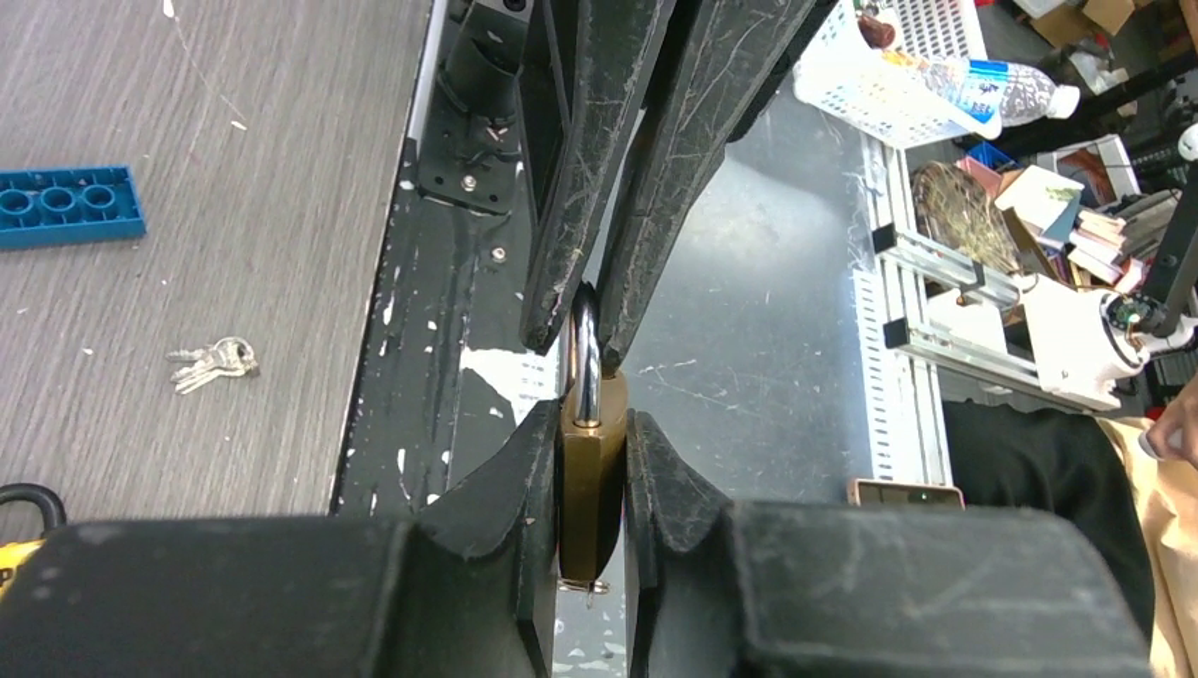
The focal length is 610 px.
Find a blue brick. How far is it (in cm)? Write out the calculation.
Location: (64, 205)
Opposite edges: (68, 168), (73, 244)
Apparent size = √((73 − 68)² + (244 − 168)²) = 76 px
Real size ≈ 3.8 cm
Depth = focal length × real size ÷ apparent size = 610 × 3.8 ÷ 76 = 30.5 cm
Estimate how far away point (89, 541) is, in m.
0.033
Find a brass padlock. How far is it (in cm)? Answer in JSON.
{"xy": [588, 509], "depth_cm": 11.2}
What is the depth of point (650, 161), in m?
0.103
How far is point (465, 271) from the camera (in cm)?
42.3
